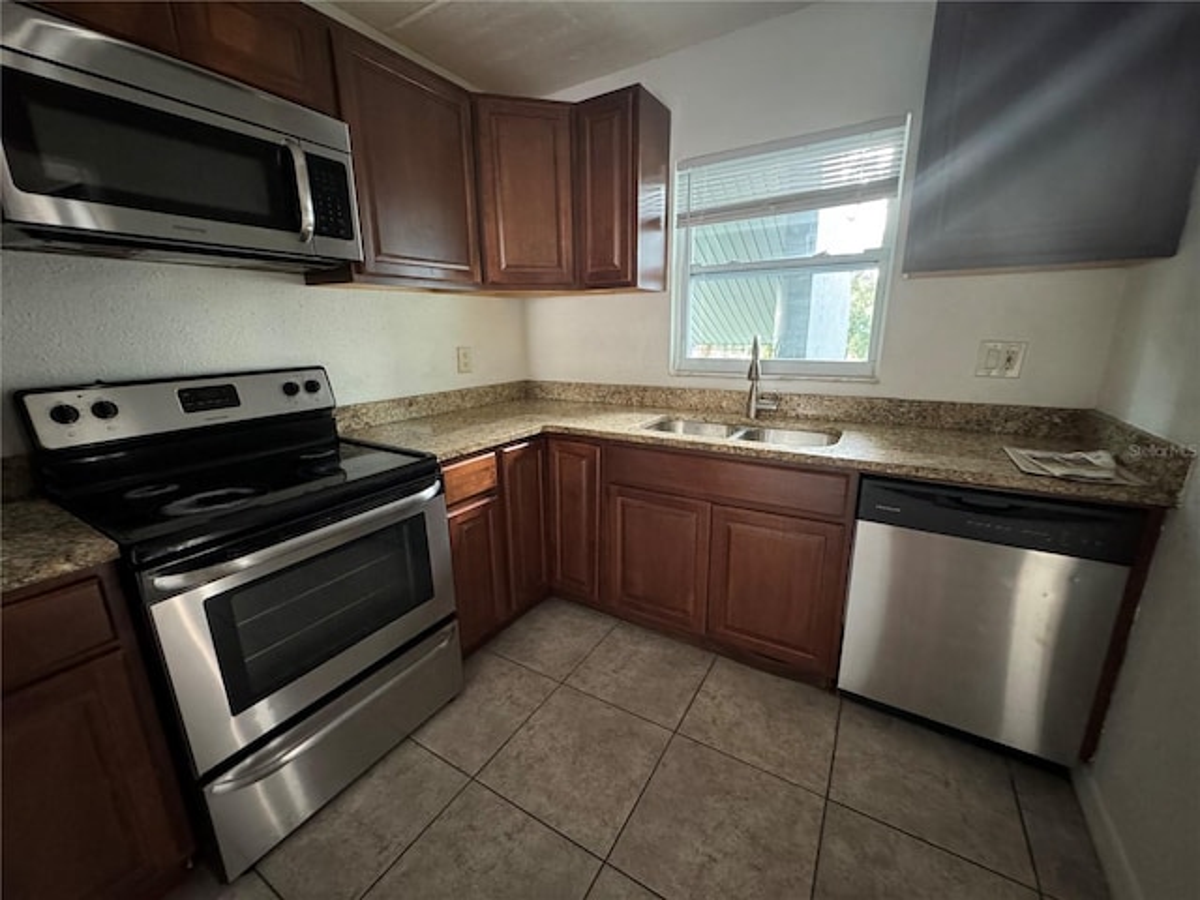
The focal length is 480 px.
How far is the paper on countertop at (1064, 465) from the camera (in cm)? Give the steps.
Endpoints: (1003, 448), (1142, 483)
Real size ≈ 38.9 cm
Apparent size = sqrt((1142 - 1003)^2 + (483 - 448)^2) = 143 px
Depth = focal length * real size / apparent size = 480 * 38.9 / 143 = 130.6 cm
